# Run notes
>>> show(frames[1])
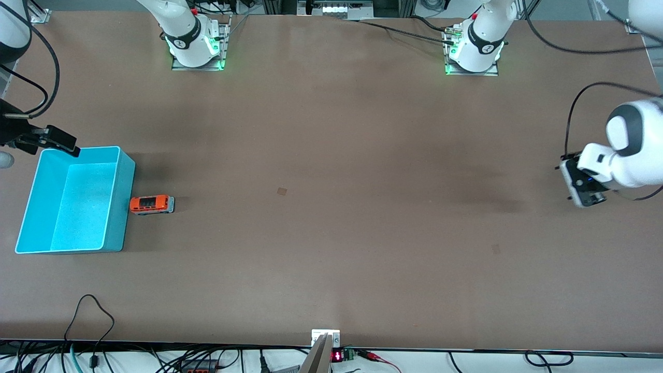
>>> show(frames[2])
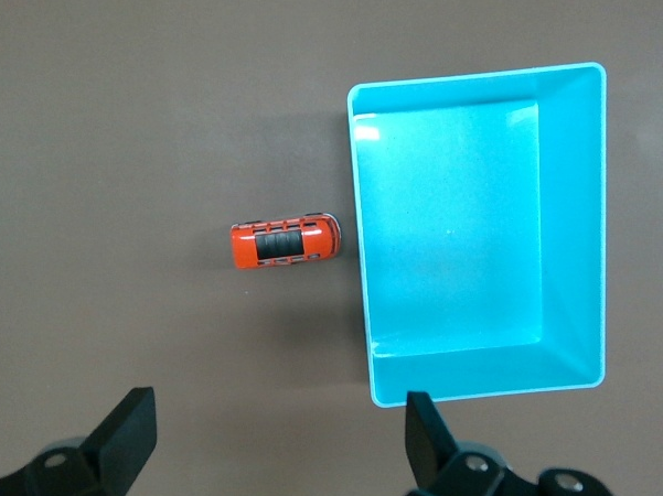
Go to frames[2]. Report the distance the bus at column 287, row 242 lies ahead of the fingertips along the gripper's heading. 11.5 inches
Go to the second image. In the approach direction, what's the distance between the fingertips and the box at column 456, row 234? 13.9 inches
